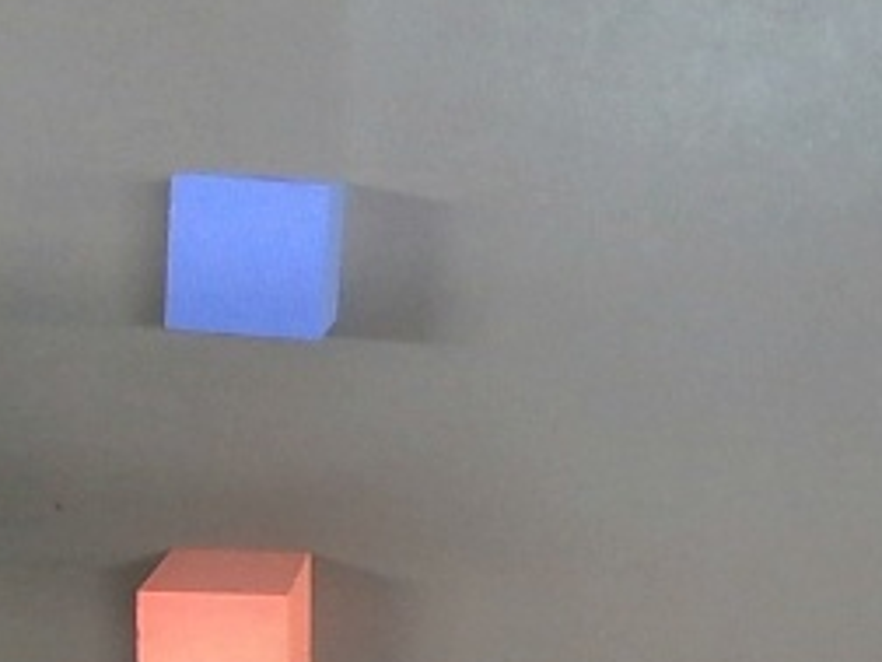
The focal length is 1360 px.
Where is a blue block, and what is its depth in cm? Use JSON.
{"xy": [250, 239], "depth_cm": 51.2}
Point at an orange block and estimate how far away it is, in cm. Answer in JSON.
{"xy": [218, 607], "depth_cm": 54.6}
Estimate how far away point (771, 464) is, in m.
0.590
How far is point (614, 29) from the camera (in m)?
0.556
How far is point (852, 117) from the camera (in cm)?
56.2
